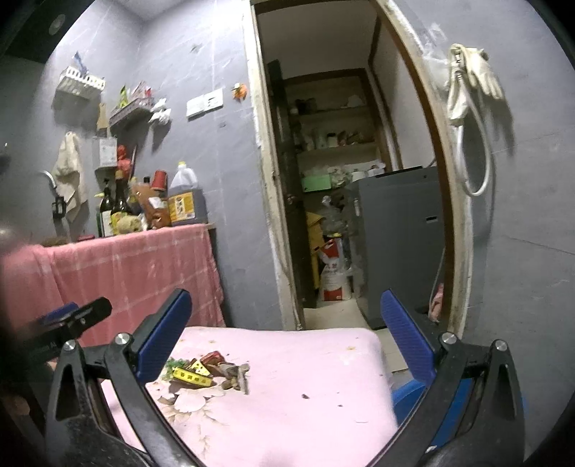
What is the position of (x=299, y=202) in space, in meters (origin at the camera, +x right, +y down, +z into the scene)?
(0.113, -0.186, 1.603)

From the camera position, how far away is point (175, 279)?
53.8cm

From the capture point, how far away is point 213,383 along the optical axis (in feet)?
0.88

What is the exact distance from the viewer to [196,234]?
0.67 meters

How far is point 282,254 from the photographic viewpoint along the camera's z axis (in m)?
0.78

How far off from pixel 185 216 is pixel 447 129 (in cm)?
103.2

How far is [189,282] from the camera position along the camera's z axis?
595mm

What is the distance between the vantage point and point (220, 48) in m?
0.74

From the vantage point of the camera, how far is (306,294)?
1596mm

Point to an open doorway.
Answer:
(341,180)

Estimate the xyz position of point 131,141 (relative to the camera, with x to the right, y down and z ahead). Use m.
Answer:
(-0.778, -0.445, 0.868)

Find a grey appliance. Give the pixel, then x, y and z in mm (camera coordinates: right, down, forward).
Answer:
(399, 234), at (593, 30, 1021)

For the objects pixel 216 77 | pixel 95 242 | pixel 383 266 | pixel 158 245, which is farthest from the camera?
pixel 383 266

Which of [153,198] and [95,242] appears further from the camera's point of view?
[153,198]

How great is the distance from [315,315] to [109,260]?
137.9cm

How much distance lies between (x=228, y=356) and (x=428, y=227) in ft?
3.64

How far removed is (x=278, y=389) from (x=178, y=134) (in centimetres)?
94.7

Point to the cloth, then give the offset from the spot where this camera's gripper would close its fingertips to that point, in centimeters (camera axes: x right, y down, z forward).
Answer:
(306, 395), offset (2.8, 18.4, 9.8)

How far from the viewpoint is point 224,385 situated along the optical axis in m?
0.26

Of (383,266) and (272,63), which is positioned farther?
(272,63)
